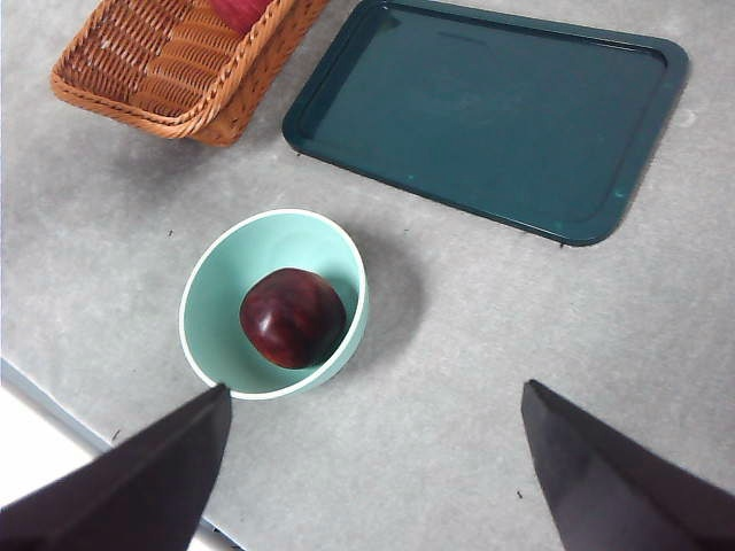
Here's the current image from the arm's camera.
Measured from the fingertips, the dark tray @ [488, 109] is 306 millimeters away.
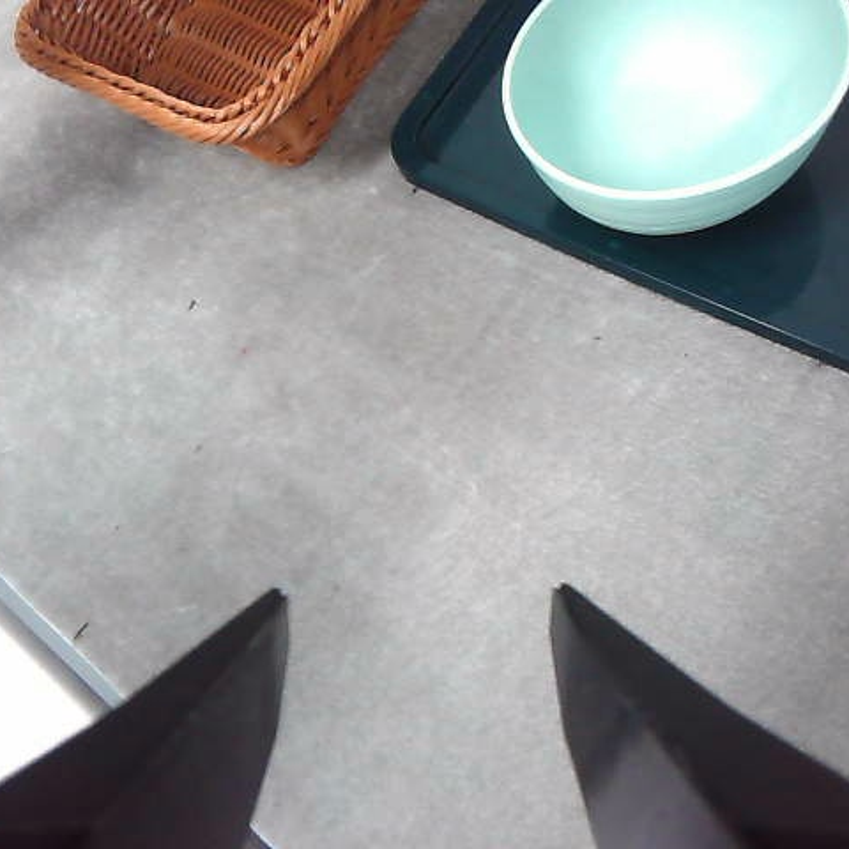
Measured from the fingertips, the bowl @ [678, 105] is 293 millimeters away.
